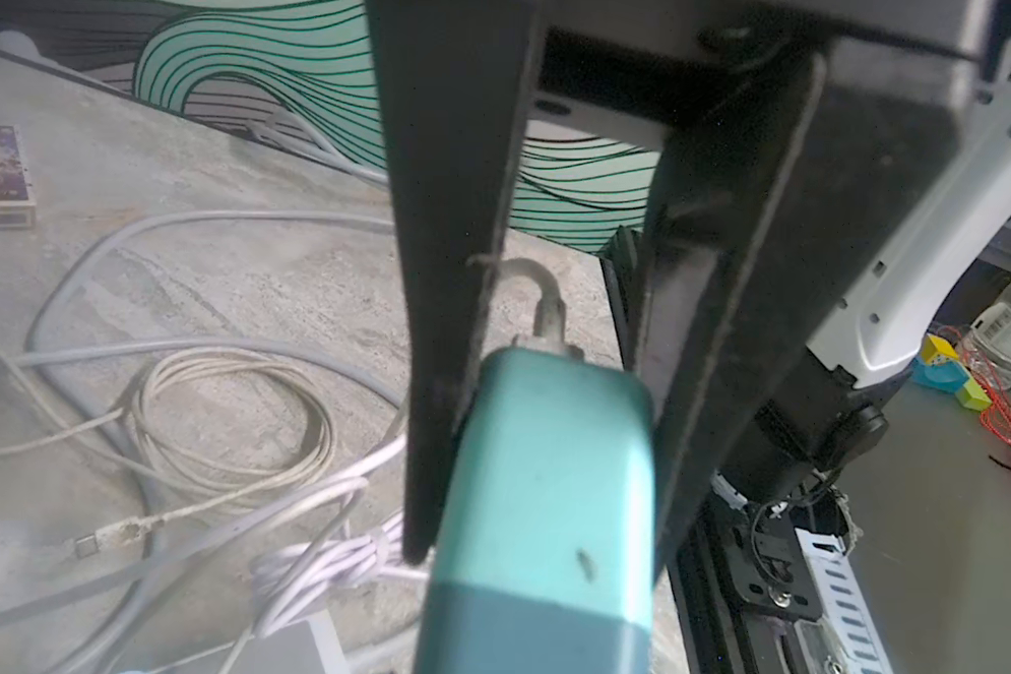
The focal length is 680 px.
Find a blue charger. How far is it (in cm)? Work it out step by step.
Position in the image: (531, 663)
Edges: (439, 535), (653, 572)
Apparent size = sqrt((653 - 439)^2 + (572 - 535)^2) = 217 px
Physical size: about 2.8 cm
Distance = focal length * physical size / apparent size = 680 * 2.8 / 217 = 8.8 cm
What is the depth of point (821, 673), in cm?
41.8
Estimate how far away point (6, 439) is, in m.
0.341
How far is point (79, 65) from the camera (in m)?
0.628
